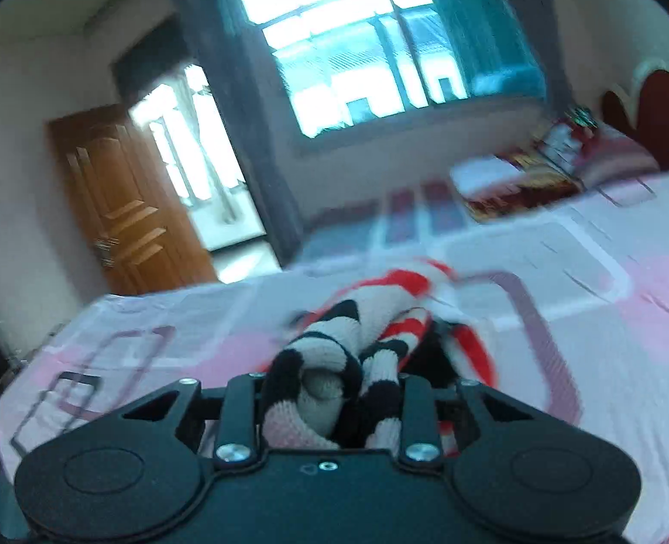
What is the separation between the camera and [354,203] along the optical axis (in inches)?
77.31

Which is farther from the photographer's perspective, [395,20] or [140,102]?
[140,102]

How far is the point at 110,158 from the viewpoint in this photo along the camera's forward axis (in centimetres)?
172.3

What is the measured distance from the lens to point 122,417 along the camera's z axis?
6.1 cm

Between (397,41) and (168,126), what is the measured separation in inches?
120.48

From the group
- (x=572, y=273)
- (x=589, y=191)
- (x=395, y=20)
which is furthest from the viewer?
(x=395, y=20)

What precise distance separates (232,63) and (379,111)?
3.191 feet

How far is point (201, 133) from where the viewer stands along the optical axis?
333.5cm

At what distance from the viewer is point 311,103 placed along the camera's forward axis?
188.2cm

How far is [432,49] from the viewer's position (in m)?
1.72

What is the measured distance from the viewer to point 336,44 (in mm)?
1657

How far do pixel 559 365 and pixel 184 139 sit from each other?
4.17 metres

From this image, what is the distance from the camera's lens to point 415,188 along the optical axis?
1.86m

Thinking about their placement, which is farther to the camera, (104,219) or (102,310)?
(104,219)

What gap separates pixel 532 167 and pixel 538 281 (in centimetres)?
115.6

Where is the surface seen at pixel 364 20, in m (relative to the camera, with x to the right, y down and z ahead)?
(0.189, -1.581, 1.542)

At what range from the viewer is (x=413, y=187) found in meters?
1.87

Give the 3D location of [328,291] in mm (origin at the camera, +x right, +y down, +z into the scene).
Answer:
(-10, 30, 488)

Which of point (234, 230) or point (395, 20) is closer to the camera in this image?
point (395, 20)

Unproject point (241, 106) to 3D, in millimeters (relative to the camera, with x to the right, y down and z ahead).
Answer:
(-554, -993, 1677)

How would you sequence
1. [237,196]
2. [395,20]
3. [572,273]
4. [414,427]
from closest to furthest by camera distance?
[414,427] → [572,273] → [395,20] → [237,196]

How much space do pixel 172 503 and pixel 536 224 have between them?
0.56 meters

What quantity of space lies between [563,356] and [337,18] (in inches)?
84.55
